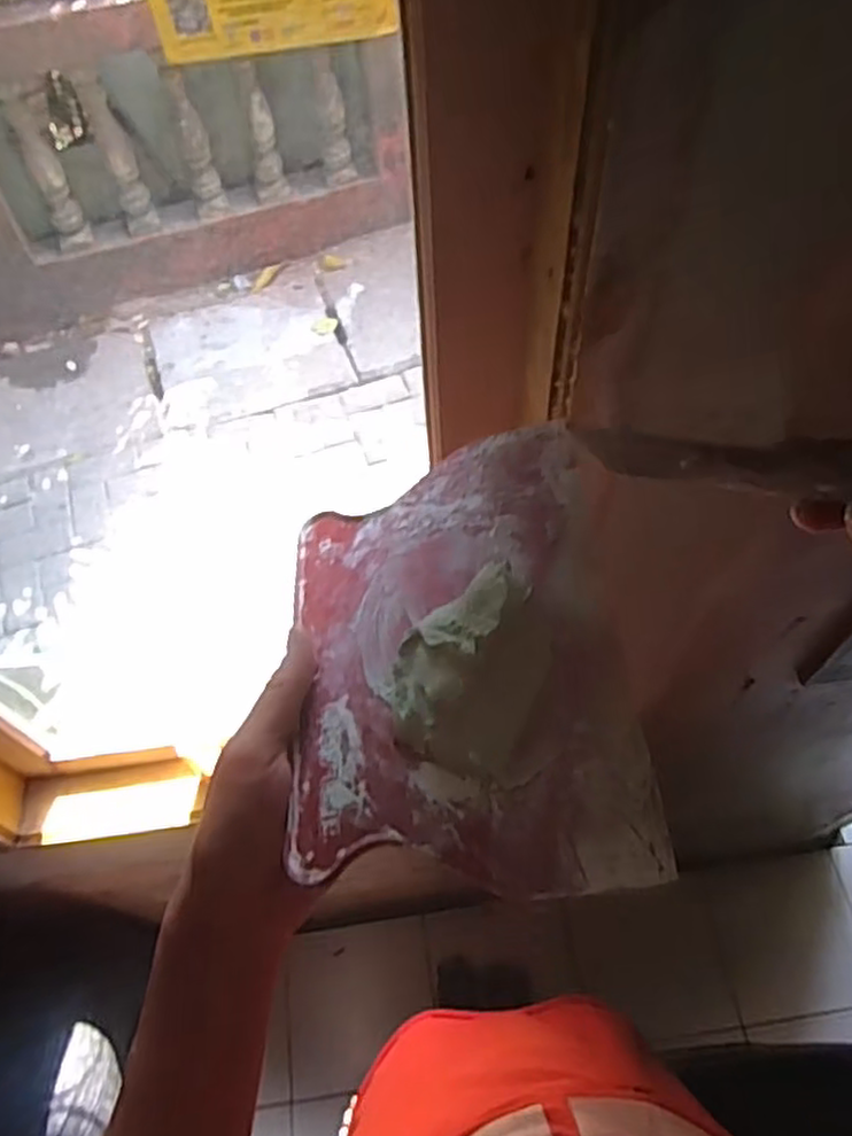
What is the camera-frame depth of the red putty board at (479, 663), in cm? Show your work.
Edge pixels: (512, 431), (512, 896)
Actual span across the line of sight ≈ 19.1 cm
Apparent span = 896 - 431 = 465 px
Focal length ≈ 780 px
Distance = focal length * actual span / apparent span = 780 * 19.1 / 465 = 32.0 cm
